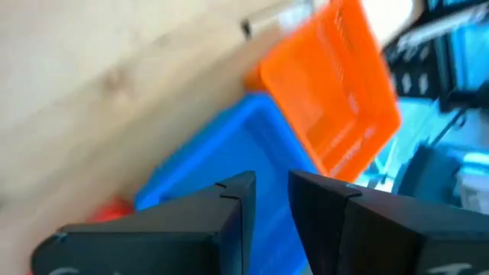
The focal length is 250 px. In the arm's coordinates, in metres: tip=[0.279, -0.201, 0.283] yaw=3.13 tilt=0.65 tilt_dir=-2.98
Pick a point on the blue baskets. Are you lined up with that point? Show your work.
Blue baskets: at (221, 165)
Spot straight below the gripper: (164, 130)
Gap right in the image ≈ 0.050 m
Gap up in the image ≈ -0.038 m
Image right, in the arm's axes = (cos(yaw), sin(yaw)) = (cos(3.13), sin(3.13)) = (-1.000, 0.012)
Image up, in the arm's axes = (-sin(yaw), cos(yaw)) = (-0.012, -1.000)
Move = gap right × image right + gap up × image up = 0.050 × (-1.000, 0.012) + (-0.038) × (-0.012, -1.000) = (-0.050, 0.039) m
New position = tip + move = (0.279, -0.201) + (-0.050, 0.039) = (0.229, -0.162) m
Length of the move = √((-0.050)² + 0.039²) = 0.063 m
Lined up (within 0.02 m)? 0.063 ≥ 0.02, so no
